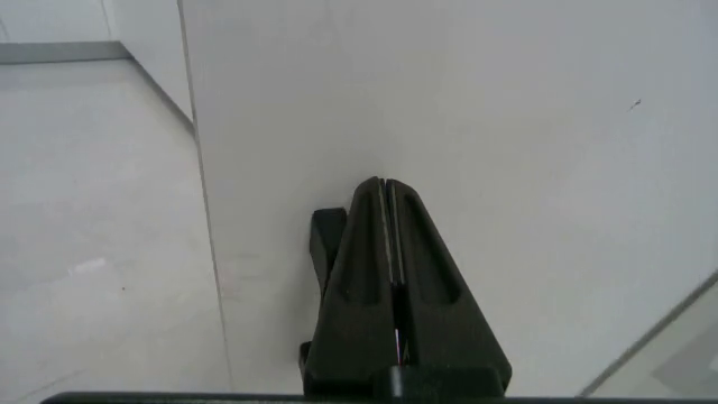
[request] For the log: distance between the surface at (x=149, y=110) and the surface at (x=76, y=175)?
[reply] 21.3in
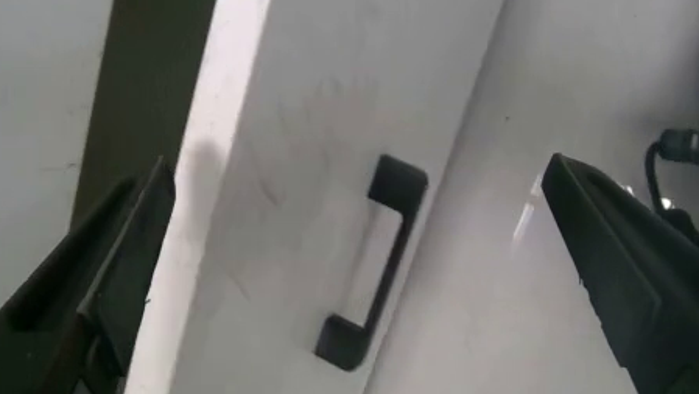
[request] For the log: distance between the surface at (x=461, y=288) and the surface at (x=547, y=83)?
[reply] 10.8in
